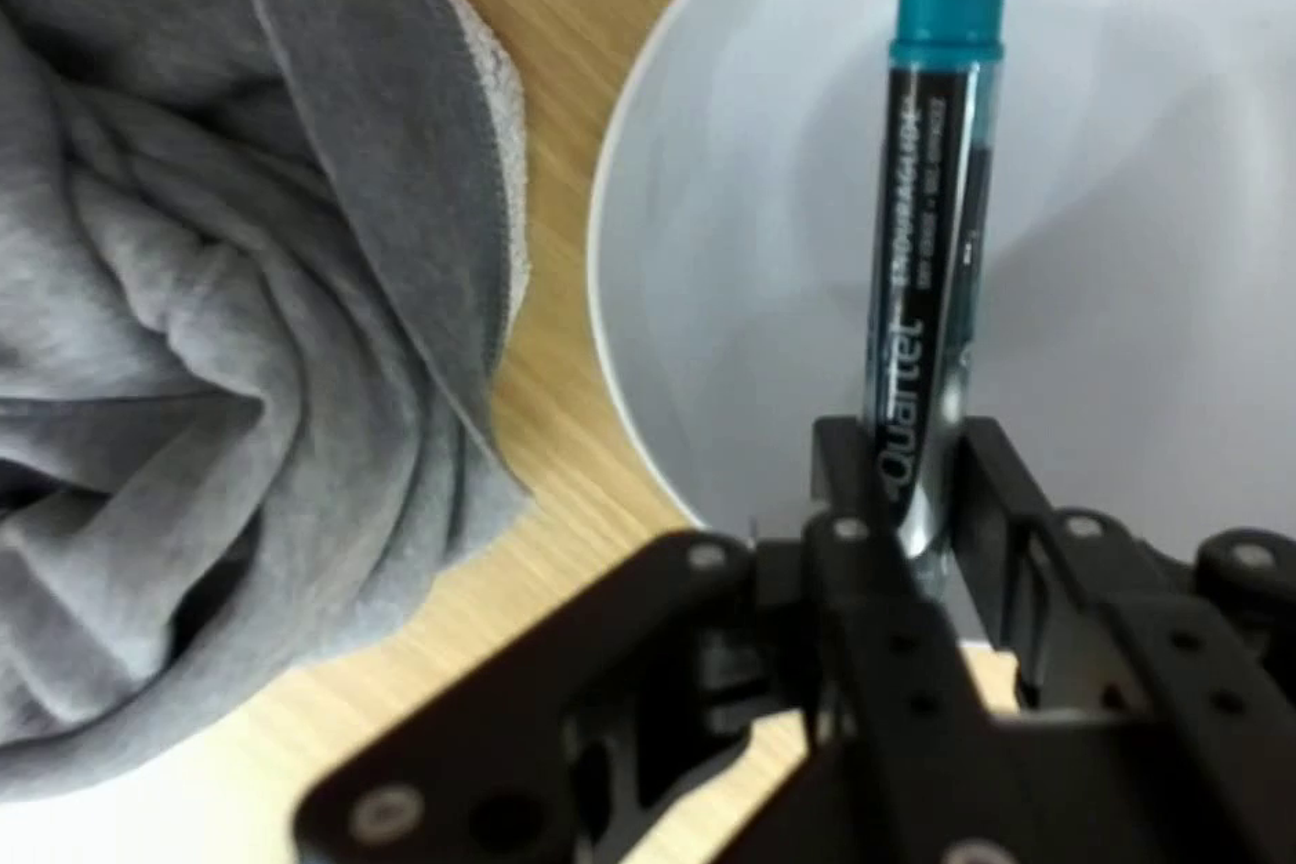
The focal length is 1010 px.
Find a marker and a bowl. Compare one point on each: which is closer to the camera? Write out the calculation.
Marker: at (930, 254), depth ≈ 14.5 cm
Bowl: at (1197, 260), depth ≈ 24.1 cm
Compare the depths: 14.5 < 24.1
Closer: marker
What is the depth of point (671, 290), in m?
0.21
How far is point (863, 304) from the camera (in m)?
0.25
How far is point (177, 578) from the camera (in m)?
0.19
